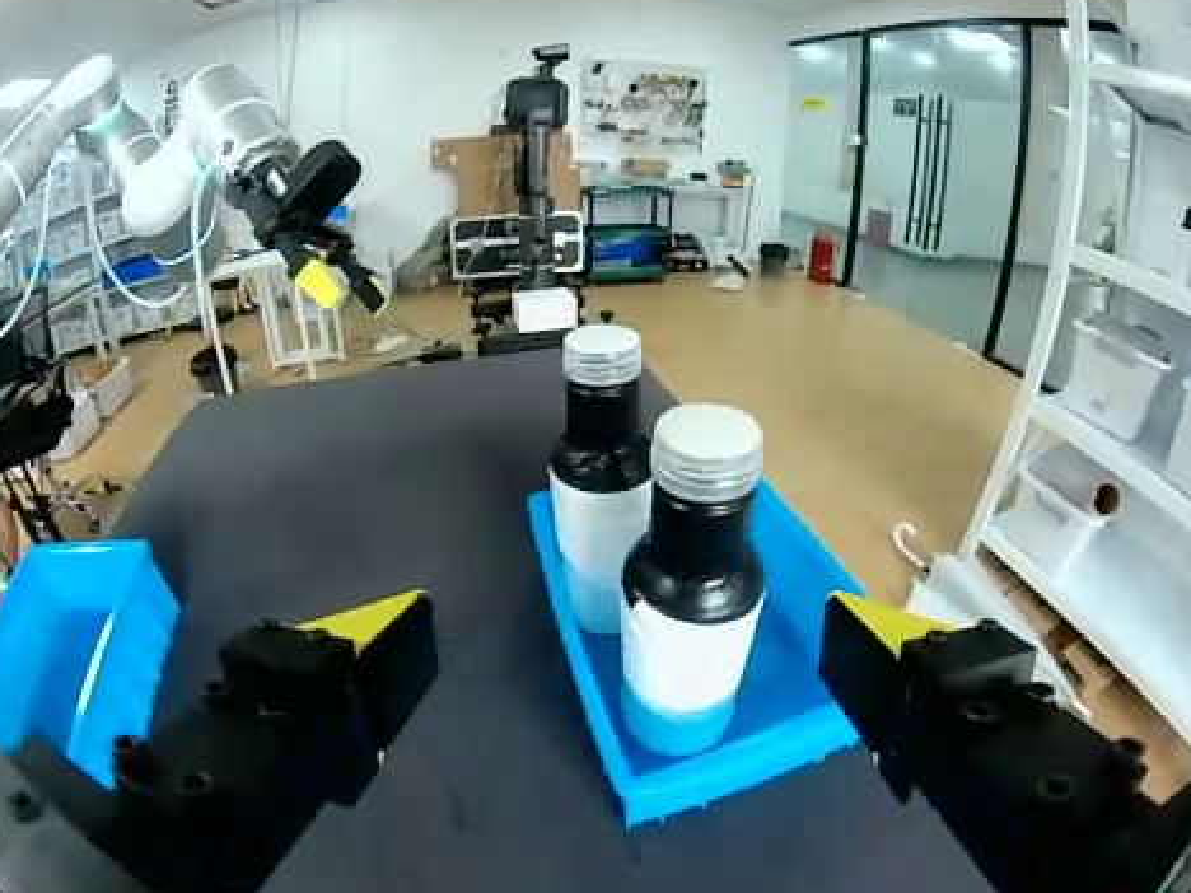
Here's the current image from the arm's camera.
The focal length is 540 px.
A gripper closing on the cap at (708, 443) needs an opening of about 4 cm.
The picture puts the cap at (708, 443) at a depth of 19 cm.
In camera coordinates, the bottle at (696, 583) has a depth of 20 cm.
